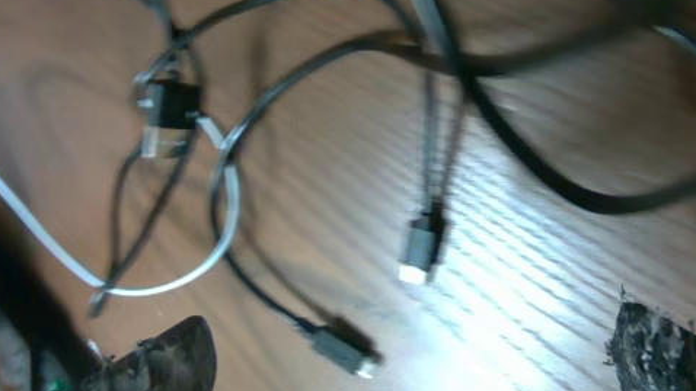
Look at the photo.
Q1. Estimate the black plug at (425, 231)'s real width, not how big it looks in the image. (in mm)
A1. 12 mm

Q2. What's the depth of the black plug at (425, 231) in this frame?
A: 91 mm
B: 154 mm
A2. B

